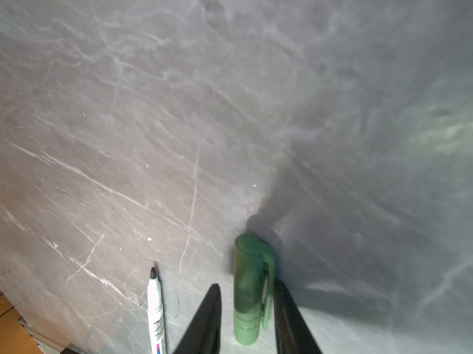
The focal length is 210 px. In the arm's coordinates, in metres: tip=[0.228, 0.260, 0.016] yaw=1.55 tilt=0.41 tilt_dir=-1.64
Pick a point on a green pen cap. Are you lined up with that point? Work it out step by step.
Green pen cap: at (249, 285)
Going straight down, the gripper lands at: (248, 295)
Gap right in the image ≈ 0.001 m
Gap up in the image ≈ 0.009 m
Image right, in the arm's axes = (cos(yaw), sin(yaw)) = (cos(1.55), sin(1.55)) = (0.021, 1.000)
Image up, in the arm's axes = (-sin(yaw), cos(yaw)) = (-1.000, 0.021)
Move = gap right · image right + gap up · image up = 0.001 · (0.021, 1.000) + 0.009 · (-1.000, 0.021) = (-0.009, 0.001) m
Goal = tip + move = (0.228, 0.260) + (-0.009, 0.001) = (0.219, 0.261) m
Distance to move = √((-0.009)² + 0.001²) = 0.009 m
Lined up (within 0.02 m)? 0.009 < 0.02, so yes
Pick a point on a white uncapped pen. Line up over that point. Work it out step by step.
White uncapped pen: at (156, 316)
Going straight down, the gripper lands at: (248, 295)
Gap right in the image ≈ -0.070 m
Gap up in the image ≈ -0.057 m
Image right, in the arm's axes = (cos(yaw), sin(yaw)) = (cos(1.55), sin(1.55)) = (0.021, 1.000)
Image up, in the arm's axes = (-sin(yaw), cos(yaw)) = (-1.000, 0.021)
Move = gap right · image right + gap up · image up = -0.070 · (0.021, 1.000) + (-0.057) · (-1.000, 0.021) = (0.056, -0.071) m
Goal = tip + move = (0.228, 0.260) + (0.056, -0.071) = (0.284, 0.189) m
Distance to move = √(0.056² + (-0.071)²) = 0.090 m
Already lined up (within 0.02 m)? 0.090 ≥ 0.02, so no
